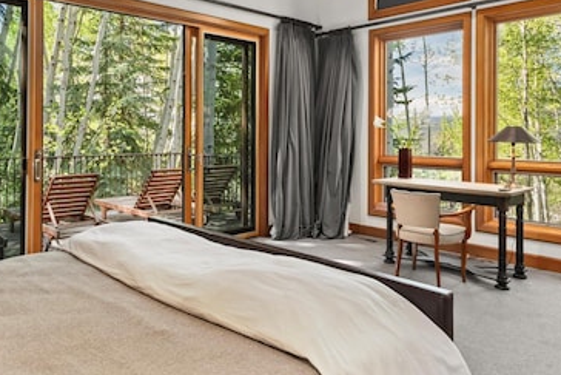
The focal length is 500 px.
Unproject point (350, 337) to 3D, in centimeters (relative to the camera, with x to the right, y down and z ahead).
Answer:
(18, 39, 141)

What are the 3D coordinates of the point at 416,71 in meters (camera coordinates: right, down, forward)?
(1.42, -1.24, 5.41)

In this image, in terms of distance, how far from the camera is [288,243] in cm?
539

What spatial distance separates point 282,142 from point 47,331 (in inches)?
163

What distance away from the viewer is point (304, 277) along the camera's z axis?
1639 millimetres

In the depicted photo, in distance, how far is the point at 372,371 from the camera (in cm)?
136

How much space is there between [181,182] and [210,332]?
11.6 ft

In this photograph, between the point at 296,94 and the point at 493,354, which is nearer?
the point at 493,354

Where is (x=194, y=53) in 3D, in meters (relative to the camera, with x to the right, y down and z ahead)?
(-0.83, -1.30, 4.72)

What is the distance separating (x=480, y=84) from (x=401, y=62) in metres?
0.97

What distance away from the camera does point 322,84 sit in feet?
18.9

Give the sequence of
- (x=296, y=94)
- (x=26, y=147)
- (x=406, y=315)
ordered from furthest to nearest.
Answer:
(x=296, y=94)
(x=26, y=147)
(x=406, y=315)

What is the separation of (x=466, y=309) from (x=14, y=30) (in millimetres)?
3718

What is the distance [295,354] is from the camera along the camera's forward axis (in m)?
1.35

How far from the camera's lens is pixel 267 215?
5.58m

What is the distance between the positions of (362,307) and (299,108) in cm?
419

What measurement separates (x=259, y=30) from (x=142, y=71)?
1.97m

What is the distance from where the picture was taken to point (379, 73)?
18.4 feet

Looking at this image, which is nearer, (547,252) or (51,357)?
(51,357)

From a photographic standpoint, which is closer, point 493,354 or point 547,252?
point 493,354

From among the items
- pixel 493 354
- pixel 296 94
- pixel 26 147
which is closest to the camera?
pixel 493 354

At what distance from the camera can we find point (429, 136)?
539 centimetres

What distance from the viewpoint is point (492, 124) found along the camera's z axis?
16.0ft
